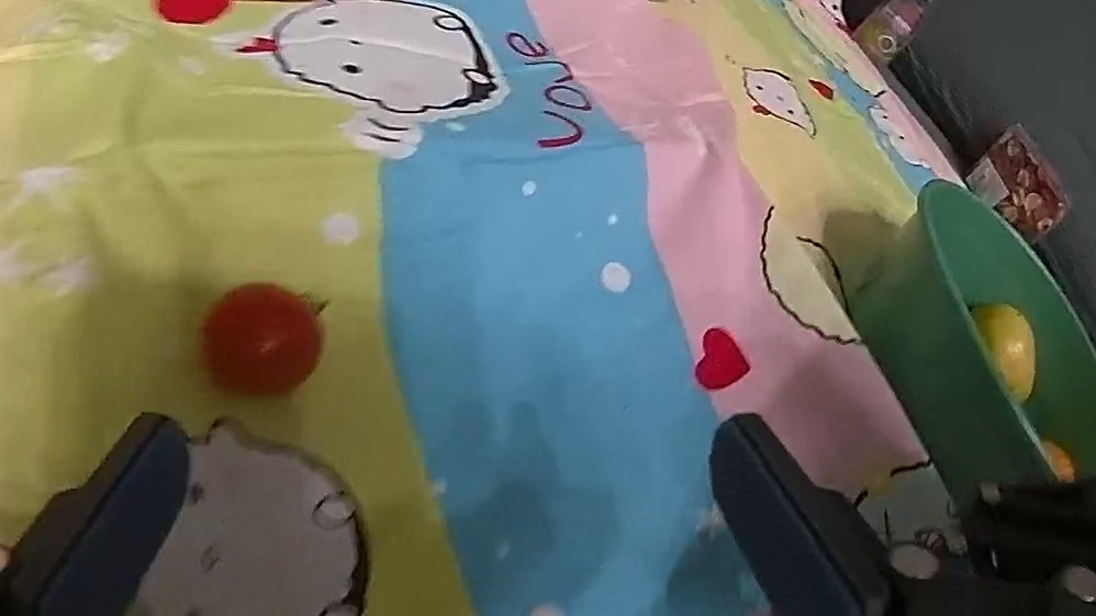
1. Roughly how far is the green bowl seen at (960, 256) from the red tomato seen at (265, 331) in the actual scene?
383 mm
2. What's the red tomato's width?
33 mm
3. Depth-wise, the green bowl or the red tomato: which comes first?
the red tomato
